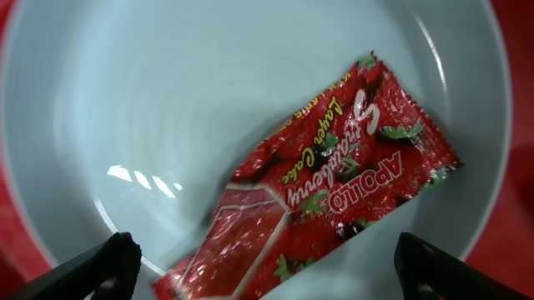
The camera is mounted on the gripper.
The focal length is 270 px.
Input: Tell me the up/down offset of the shiny red wrapper at (x=324, y=192) relative to the end effector's line of sight in the wrist image. Tell me briefly.
Output: 7 millimeters up relative to the gripper axis.
Input: What's the sideways correction so the jaws line up with the shiny red wrapper at (x=324, y=192)? Reply in plain English.
Output: 25 millimeters right to line up with the shiny red wrapper at (x=324, y=192).
Input: Distance the end effector must still advance to come level with the shiny red wrapper at (x=324, y=192)? Tell me briefly.
Output: Something like 24 millimeters.
